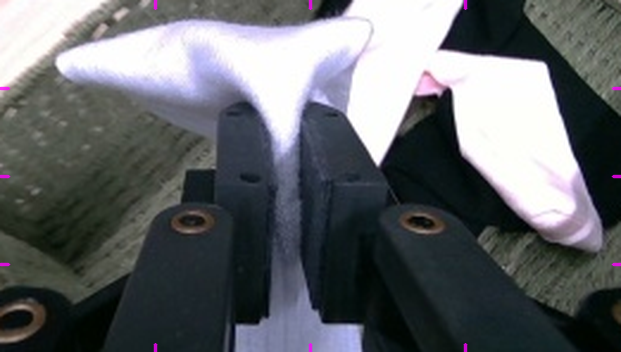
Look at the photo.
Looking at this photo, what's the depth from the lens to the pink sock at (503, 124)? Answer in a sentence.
The camera is separated from the pink sock at (503, 124) by 316 millimeters.
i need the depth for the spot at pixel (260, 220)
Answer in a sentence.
From where the picture was taken, the spot at pixel (260, 220) is about 85 millimeters away.
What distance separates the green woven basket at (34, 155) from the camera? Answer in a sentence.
The z-distance from the camera to the green woven basket at (34, 155) is 251 millimeters.
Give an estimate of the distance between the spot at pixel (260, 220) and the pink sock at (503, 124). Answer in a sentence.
The spot at pixel (260, 220) and the pink sock at (503, 124) sit about 262 millimeters from each other.
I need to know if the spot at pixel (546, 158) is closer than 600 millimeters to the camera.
yes
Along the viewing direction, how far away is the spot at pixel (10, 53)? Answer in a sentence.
The estimated depth of the spot at pixel (10, 53) from the camera is 332 millimeters.
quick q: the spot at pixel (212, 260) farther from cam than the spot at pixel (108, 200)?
no
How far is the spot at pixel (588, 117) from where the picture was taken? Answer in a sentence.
The distance between the lens and the spot at pixel (588, 117) is 345 millimeters.
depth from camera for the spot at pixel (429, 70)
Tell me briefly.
The spot at pixel (429, 70) sits 325 millimeters from the camera.
